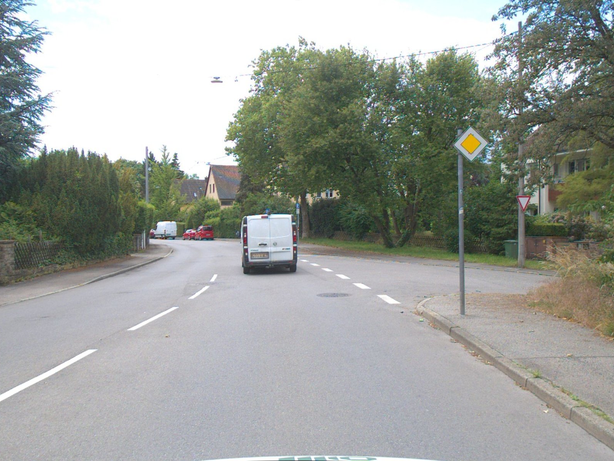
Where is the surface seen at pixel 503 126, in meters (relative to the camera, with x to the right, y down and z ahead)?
(4.15, -2.09, 13.19)

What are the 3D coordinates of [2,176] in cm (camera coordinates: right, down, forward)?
(-1283, -216, 2587)

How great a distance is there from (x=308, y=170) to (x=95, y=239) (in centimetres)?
1359

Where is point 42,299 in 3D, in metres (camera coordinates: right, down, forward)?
(-6.75, 1.67, 15.67)

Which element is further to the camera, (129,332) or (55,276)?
(55,276)

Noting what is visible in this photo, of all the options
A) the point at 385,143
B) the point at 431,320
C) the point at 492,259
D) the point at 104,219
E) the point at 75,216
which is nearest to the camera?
the point at 431,320

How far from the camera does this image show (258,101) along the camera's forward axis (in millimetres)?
51967

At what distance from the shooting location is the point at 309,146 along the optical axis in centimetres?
3566

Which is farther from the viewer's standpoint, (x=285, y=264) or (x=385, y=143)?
(x=385, y=143)

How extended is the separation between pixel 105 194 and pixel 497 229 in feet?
68.9

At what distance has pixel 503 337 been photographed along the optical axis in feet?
27.1

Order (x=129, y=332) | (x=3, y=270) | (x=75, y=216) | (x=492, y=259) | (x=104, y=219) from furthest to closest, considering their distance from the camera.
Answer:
(x=492, y=259) > (x=104, y=219) > (x=75, y=216) > (x=3, y=270) > (x=129, y=332)

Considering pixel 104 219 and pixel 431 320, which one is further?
pixel 104 219

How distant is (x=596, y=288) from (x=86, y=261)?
20.7 meters

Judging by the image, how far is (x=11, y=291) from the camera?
692 inches

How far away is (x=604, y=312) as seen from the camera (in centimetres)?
890

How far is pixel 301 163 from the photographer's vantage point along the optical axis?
35675 millimetres

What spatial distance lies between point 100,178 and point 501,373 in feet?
70.2

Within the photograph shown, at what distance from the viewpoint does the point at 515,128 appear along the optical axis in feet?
39.9

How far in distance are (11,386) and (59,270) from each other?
17270mm

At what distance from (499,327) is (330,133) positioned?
85.5 ft

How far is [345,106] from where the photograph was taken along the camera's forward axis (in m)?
35.7

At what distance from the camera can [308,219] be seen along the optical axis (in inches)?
2099
